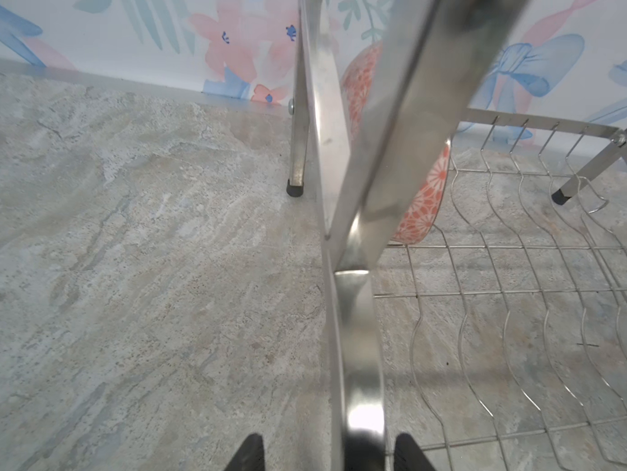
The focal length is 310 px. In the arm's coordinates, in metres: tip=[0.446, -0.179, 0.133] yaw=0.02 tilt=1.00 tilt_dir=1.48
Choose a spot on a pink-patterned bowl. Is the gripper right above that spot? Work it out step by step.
Pink-patterned bowl: at (419, 218)
Where the gripper would land: (330, 450)
Error right in the picture ≈ 0.053 m
Error up in the picture ≈ 0.104 m
Picture right, in the arm's axes = (cos(yaw), sin(yaw)) = (cos(0.02), sin(0.02)) = (1.000, 0.020)
Picture up, in the arm's axes = (-sin(yaw), cos(yaw)) = (-0.020, 1.000)
Move = error right · picture right + error up · picture up = 0.053 · (1.000, 0.020) + 0.104 · (-0.020, 1.000) = (0.051, 0.105) m
Target = tip + move = (0.446, -0.179) + (0.051, 0.105) = (0.497, -0.074) m
Distance to move = √(0.051² + 0.105²) = 0.117 m
Lined up (within 0.02 m)? 0.117 ≥ 0.02, so no
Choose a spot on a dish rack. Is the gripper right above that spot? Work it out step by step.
Dish rack: at (521, 298)
Where the gripper would land: (330, 450)
Error right in the picture ≈ 0.205 m
Error up in the picture ≈ 0.120 m
Picture right, in the arm's axes = (cos(yaw), sin(yaw)) = (cos(0.02), sin(0.02)) = (1.000, 0.020)
Picture up, in the arm's axes = (-sin(yaw), cos(yaw)) = (-0.020, 1.000)
Move = error right · picture right + error up · picture up = 0.205 · (1.000, 0.020) + 0.120 · (-0.020, 1.000) = (0.203, 0.124) m
Target = tip + move = (0.446, -0.179) + (0.203, 0.124) = (0.649, -0.055) m
Distance to move = √(0.203² + 0.124²) = 0.238 m
Lined up (within 0.02 m)? 0.238 ≥ 0.02, so no
